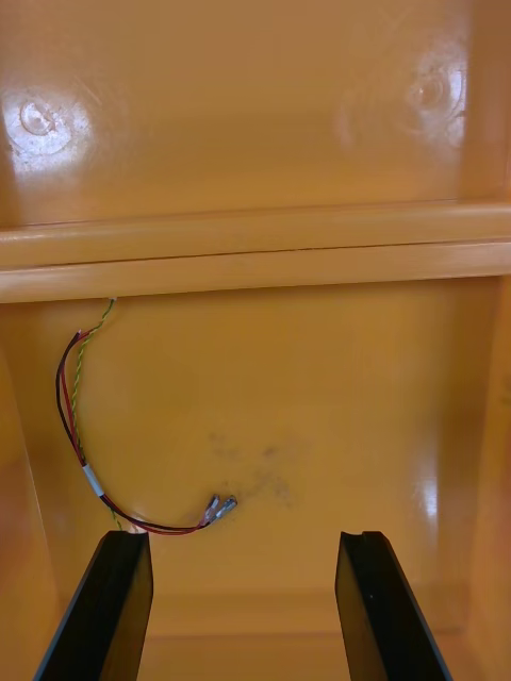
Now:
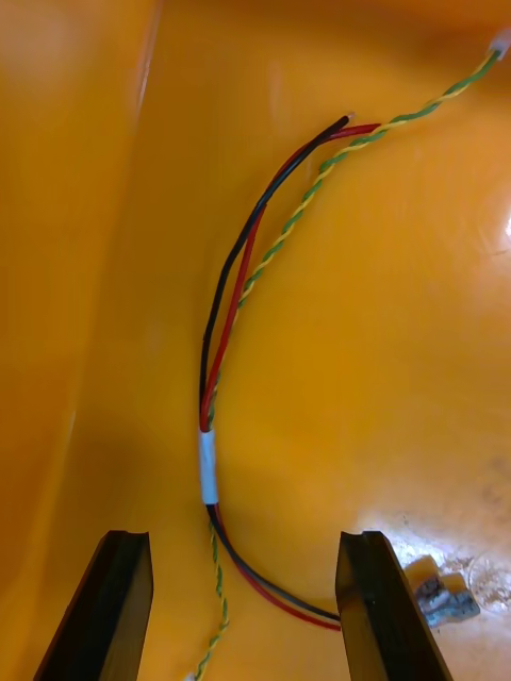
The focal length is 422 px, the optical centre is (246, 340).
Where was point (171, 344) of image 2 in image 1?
[56, 435]
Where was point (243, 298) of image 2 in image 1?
[73, 409]
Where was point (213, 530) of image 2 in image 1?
[108, 507]
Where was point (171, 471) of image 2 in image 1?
[81, 487]
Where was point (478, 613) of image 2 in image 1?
[240, 504]
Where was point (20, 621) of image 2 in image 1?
[48, 580]
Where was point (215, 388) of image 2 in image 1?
[80, 446]
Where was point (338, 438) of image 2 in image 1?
[140, 449]
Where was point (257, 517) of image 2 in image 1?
[125, 495]
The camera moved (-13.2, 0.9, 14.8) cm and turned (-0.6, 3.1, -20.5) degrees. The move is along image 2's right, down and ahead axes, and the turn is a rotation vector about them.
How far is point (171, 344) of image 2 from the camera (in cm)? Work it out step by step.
Same point in image 1: (56, 435)
Lens distortion: small
With the camera's turn undone = (56, 435) rotated by (0.6, -3.1, 20.5) degrees = (7, 355)
Shift in x = 7 - 171 = -164 px
Pixels from centre = 7 - 246 = -239 px
Depth = (focal length * move right - pixels from centre * move ahead) / shift = (422 * (-13.2) - (-239) * 14.8) / (-164) = (-5570.4 - (-3537.2)) / (-164) = -2033.2 / (-164) = 12.4 cm
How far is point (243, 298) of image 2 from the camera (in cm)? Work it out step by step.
Same point in image 1: (73, 409)
Lens distortion: small
With the camera's turn undone = (73, 409) rotated by (0.6, -3.1, 20.5) degrees = (33, 336)
Shift in x = 33 - 243 = -210 px
Pixels from centre = 33 - 246 = -213 px
Depth = (focal length * move right - pixels from centre * move ahead) / shift = (422 * (-13.2) - (-213) * 14.8) / (-210) = (-5570.4 - (-3152.4)) / (-210) = -2418 / (-210) = 11.5 cm
